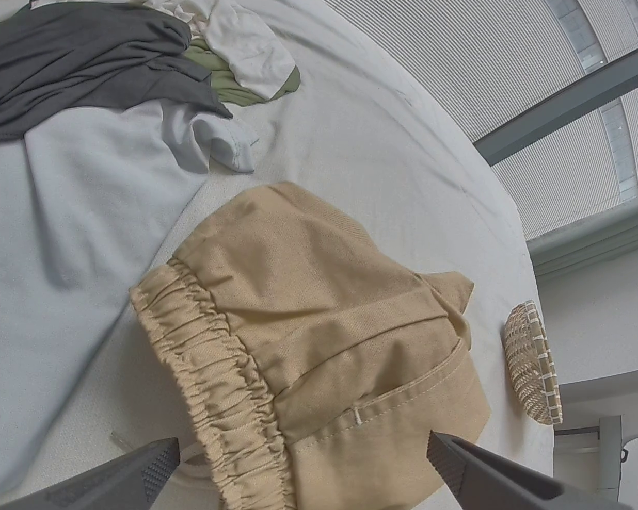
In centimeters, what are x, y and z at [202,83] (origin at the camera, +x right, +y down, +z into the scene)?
(-11.0, -17.6, 23.4)

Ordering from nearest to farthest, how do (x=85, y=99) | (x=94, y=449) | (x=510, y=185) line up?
(x=94, y=449) → (x=85, y=99) → (x=510, y=185)

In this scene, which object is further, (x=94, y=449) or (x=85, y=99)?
(x=85, y=99)

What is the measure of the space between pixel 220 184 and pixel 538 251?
1928 millimetres

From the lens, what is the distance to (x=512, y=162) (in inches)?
48.80

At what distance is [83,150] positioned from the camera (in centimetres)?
13.8

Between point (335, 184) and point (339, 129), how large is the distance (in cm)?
12.1

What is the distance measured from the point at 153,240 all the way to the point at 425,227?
385mm

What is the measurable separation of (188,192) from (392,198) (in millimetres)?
287

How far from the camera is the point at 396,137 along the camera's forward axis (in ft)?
1.65

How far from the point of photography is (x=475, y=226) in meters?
0.61

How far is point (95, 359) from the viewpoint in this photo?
116mm

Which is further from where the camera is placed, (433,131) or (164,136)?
(433,131)

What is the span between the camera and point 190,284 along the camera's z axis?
11.2cm

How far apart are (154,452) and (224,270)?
0.08 meters

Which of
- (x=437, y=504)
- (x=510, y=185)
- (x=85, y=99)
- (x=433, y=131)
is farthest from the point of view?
(x=510, y=185)

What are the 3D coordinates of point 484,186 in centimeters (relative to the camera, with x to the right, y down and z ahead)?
(59.1, -26.2, 89.0)

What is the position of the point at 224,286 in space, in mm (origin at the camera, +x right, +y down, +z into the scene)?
(-42, 13, 114)

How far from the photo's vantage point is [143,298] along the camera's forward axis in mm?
108

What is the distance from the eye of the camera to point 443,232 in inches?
18.35

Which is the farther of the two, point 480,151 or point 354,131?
point 480,151

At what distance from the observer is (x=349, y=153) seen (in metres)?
0.37

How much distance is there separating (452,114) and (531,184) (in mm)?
606
